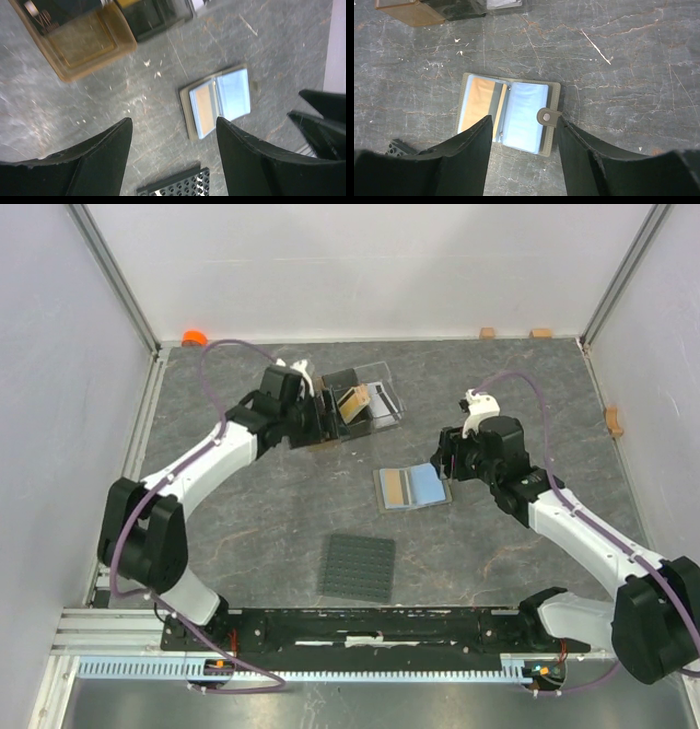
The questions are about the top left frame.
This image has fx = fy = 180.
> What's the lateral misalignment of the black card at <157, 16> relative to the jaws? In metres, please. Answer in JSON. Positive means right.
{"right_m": -0.024}
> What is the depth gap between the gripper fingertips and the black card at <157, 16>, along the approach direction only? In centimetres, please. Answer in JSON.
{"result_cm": 17.3}
